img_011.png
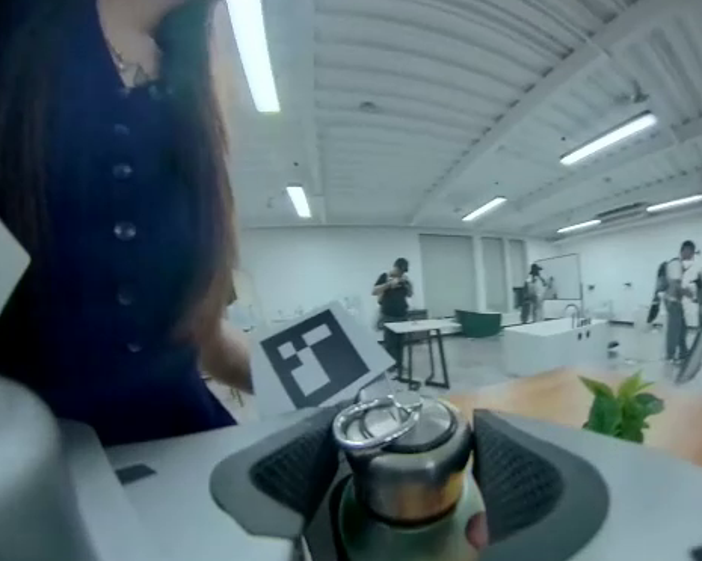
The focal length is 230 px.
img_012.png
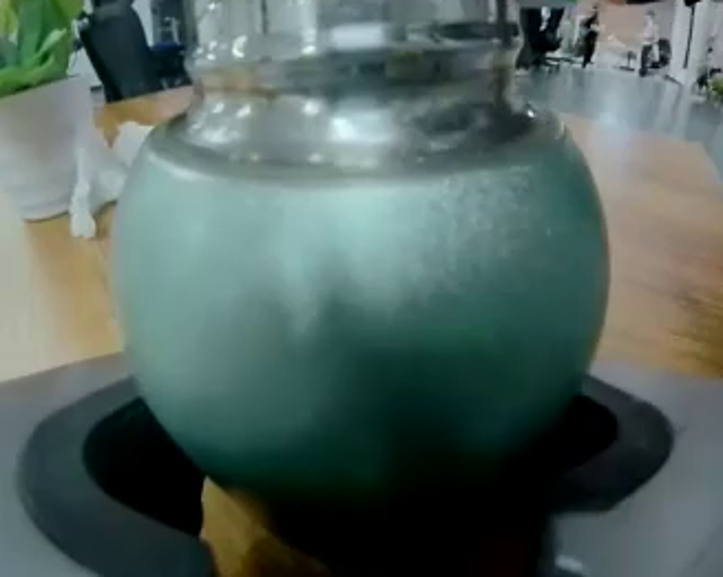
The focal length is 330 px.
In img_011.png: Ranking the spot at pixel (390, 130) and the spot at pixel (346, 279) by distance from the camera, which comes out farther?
the spot at pixel (346, 279)

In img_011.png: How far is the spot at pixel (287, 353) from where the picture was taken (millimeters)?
approximately 138 millimeters

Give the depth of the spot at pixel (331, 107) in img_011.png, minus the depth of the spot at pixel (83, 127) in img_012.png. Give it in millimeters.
1919 millimeters

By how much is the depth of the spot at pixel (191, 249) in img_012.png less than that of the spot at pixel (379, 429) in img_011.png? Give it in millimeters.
26 millimeters

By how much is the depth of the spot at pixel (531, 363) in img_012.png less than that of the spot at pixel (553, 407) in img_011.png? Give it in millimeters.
334 millimeters

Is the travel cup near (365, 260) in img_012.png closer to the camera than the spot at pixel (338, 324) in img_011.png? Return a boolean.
true

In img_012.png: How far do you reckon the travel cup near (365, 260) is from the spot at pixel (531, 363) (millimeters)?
approximately 44 millimeters

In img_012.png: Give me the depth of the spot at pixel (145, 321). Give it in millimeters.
approximately 72 millimeters

